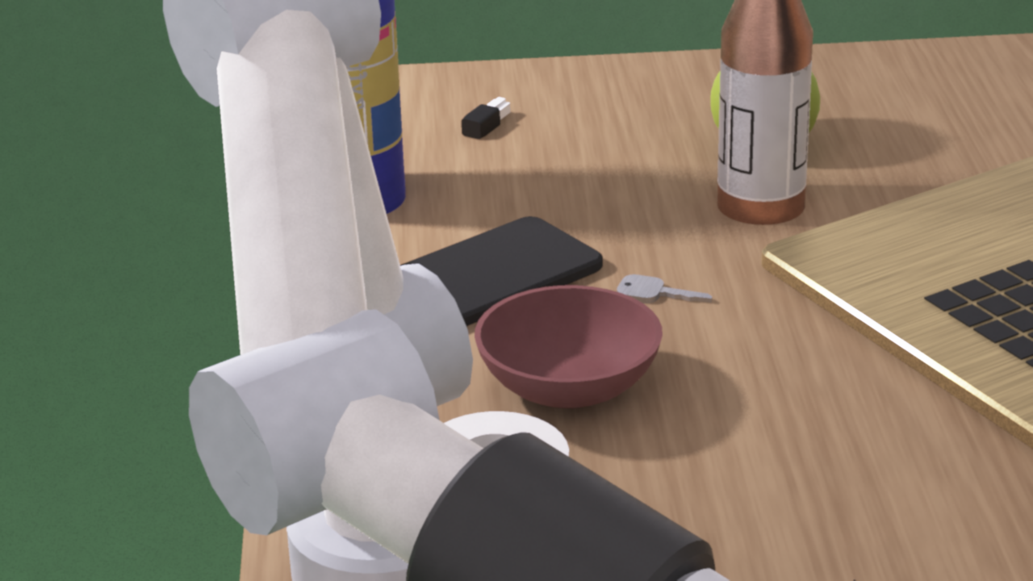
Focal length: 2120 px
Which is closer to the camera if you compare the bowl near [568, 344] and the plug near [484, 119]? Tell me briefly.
The bowl is the nearer one.
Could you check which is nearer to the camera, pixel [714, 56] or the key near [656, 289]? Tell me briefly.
The nearer one is the key near [656, 289].
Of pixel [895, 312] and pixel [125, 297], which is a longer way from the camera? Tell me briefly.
The more distant is pixel [125, 297].
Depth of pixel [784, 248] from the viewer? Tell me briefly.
Estimated at 1.16 metres.
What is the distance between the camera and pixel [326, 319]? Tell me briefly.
Pixel [326, 319] sits about 0.74 metres away.
